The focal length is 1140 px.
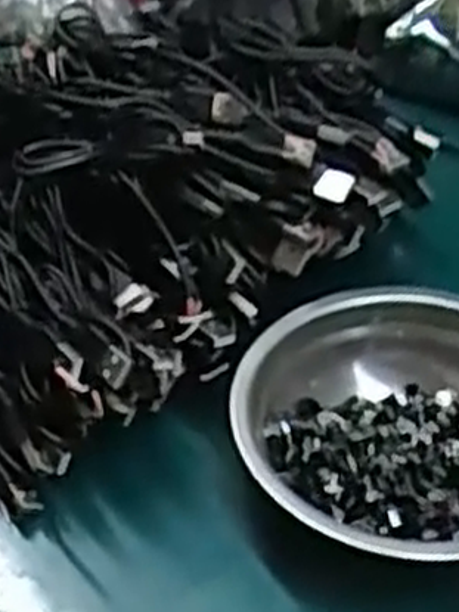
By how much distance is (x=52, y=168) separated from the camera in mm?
467

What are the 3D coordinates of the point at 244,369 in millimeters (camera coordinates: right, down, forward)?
(6, 25, 453)

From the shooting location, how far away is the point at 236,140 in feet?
1.577

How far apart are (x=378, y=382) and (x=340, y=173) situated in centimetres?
8.9

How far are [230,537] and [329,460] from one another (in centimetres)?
4.8

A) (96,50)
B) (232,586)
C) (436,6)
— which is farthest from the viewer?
(436,6)

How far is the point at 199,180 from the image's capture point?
44.9 centimetres

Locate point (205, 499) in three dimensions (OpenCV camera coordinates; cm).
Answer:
(-0.9, 7.6, 44.6)

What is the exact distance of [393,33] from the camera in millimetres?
652

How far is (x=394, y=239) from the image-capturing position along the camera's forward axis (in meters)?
0.613

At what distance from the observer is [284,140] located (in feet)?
1.541

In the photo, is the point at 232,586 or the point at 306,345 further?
the point at 306,345

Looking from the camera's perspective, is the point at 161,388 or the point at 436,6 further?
the point at 436,6

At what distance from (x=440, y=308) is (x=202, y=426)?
10.9cm

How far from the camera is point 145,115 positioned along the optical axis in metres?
0.477

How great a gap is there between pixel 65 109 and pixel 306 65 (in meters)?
0.116

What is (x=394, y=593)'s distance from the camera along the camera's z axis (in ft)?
1.337

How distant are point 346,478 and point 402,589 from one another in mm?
46

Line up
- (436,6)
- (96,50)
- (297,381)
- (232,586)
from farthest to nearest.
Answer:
(436,6) > (96,50) > (297,381) > (232,586)

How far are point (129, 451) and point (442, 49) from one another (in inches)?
11.84

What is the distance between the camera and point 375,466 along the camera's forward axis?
442 mm

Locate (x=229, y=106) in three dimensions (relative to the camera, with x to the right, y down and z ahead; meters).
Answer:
(-0.001, -0.082, 0.484)
